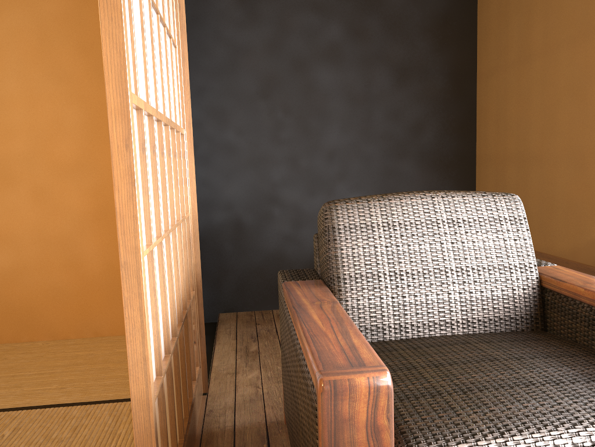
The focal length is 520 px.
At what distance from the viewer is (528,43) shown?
2547mm

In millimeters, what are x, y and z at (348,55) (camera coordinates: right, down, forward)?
(297, -1042, 3006)

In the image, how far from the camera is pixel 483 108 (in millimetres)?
3049

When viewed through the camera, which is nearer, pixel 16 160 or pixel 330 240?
pixel 330 240

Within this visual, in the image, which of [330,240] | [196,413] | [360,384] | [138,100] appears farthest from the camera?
[196,413]

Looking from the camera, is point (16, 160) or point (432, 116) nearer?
point (16, 160)

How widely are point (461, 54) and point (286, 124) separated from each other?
113 centimetres

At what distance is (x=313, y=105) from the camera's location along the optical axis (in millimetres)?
3020

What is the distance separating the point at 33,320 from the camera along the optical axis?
2.70 m

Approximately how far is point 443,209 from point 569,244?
1.13 meters

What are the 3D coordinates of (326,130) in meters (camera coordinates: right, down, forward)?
(0.17, -0.61, 3.05)

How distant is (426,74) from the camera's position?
10.1ft

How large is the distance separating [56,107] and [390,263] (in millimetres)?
1993

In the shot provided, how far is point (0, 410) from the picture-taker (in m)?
1.93

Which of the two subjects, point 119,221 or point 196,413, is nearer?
point 119,221

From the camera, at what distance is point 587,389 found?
3.29ft

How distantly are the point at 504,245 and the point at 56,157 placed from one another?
2182 mm

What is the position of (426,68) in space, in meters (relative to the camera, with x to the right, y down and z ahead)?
(0.77, -0.98, 3.07)

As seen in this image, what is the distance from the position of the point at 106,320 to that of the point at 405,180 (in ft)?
6.21

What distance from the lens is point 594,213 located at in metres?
2.13

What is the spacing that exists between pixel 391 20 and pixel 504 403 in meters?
2.58

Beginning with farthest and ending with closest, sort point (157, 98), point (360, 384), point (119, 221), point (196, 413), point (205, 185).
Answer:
point (205, 185), point (196, 413), point (157, 98), point (119, 221), point (360, 384)

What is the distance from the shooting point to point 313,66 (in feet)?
9.82
